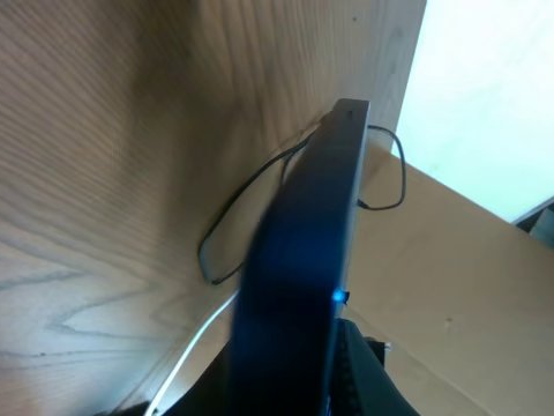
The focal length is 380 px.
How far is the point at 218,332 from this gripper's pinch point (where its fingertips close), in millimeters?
671

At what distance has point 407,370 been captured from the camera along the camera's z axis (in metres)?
0.87

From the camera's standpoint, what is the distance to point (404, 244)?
0.97 meters

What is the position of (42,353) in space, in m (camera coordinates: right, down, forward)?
(-0.189, 0.117, 0.312)

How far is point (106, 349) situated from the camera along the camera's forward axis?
39.8 cm

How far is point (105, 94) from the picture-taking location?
0.21 meters

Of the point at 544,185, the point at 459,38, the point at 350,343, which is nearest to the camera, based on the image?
the point at 350,343

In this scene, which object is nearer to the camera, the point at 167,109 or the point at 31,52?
the point at 31,52

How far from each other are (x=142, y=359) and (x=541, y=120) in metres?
0.70

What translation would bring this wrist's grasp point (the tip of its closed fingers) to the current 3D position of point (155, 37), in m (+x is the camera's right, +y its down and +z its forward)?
(-0.073, -0.130, 0.120)

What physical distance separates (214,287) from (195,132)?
309mm

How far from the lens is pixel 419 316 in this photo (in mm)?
907

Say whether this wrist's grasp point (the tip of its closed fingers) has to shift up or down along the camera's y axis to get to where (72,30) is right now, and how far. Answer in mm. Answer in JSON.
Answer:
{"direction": "up", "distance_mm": 116}

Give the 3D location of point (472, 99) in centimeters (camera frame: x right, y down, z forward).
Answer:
(35.0, -19.3, 64.8)

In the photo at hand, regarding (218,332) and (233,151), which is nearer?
(233,151)

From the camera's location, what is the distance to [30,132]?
0.19 metres

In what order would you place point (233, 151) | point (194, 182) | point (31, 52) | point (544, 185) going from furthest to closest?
point (544, 185) > point (233, 151) > point (194, 182) > point (31, 52)

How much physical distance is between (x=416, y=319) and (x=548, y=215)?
0.46 meters

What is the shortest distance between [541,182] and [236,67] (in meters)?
0.70

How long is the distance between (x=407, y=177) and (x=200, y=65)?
0.88 metres

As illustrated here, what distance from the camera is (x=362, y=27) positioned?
0.42m

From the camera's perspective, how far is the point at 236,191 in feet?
1.38

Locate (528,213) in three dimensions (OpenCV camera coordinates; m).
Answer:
(0.584, 0.012, 0.831)

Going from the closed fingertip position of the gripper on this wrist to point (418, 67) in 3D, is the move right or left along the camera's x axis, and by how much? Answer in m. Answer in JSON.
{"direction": "right", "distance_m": 0.257}

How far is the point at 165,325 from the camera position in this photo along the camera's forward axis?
1.602 ft

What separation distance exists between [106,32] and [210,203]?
21.5cm

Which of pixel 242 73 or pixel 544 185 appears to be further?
pixel 544 185
